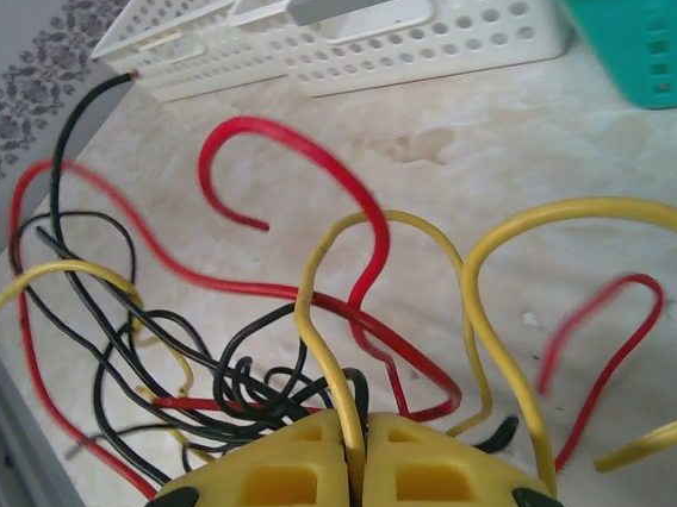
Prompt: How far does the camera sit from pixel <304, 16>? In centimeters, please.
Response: about 27.1 cm

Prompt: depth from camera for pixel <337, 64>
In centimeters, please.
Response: about 31.6 cm

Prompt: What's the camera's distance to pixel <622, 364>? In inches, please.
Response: about 6.4 in

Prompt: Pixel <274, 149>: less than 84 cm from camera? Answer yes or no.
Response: yes

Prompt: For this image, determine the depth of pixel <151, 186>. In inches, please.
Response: about 17.6 in

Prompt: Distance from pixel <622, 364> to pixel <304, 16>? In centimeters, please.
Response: about 24.0 cm

